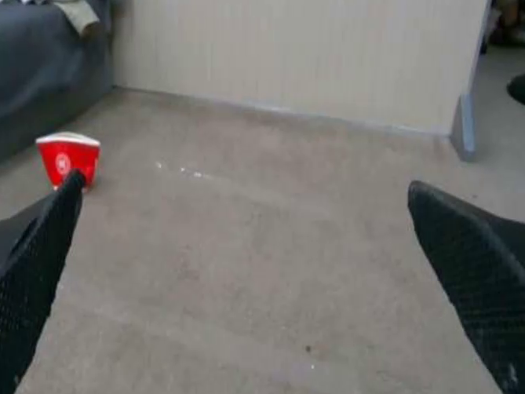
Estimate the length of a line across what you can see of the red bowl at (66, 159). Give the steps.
Physical size ≈ 13.3 cm
Opposite edges: (42, 159), (98, 160)
Size in pixels = √((98 − 42)² + (160 − 159)²) = 56 px
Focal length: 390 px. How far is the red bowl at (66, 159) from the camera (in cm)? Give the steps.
Distance = focal length × physical size ÷ size in pixels = 390 × 13.3 ÷ 56 = 92.6 cm
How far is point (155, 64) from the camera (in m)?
1.382
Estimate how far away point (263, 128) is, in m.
1.208
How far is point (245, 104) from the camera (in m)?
1.334
